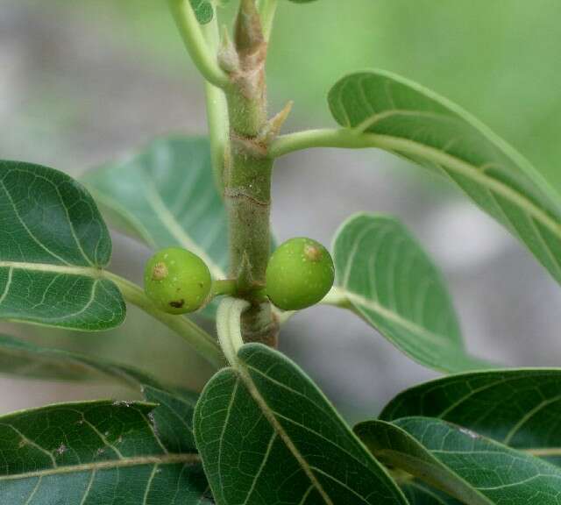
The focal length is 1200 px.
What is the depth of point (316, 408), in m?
0.162
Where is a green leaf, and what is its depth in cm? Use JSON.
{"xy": [166, 200], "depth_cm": 29.5}
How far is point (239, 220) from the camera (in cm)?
18.5
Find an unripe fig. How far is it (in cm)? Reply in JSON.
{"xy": [299, 273], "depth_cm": 17.4}
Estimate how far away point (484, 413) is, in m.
0.201
